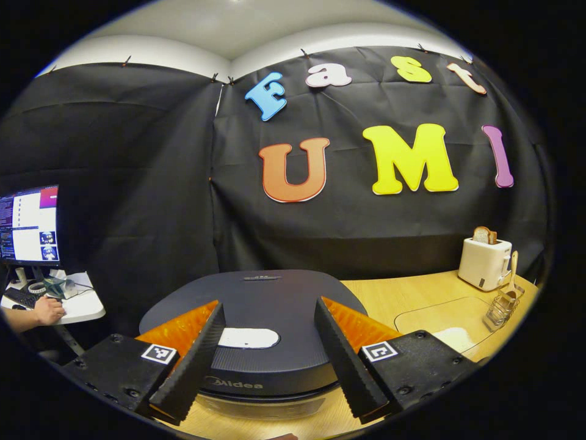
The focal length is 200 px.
Pixel <237, 321> is at a depth of 0.143 metres.
Looking through the camera, pixel <380, 174> is about 0.617 metres away.
Between pixel <380, 174> and pixel <350, 305>, the distance is 0.583 metres.
For pixel <133, 175> versus pixel <350, 305>, the deeper object is pixel <133, 175>.
Seen from the camera, of pixel <284, 363> and pixel <195, 105> the further one is pixel <195, 105>.
Seen from the camera, pixel <212, 350> lies at a depth of 0.090 metres.
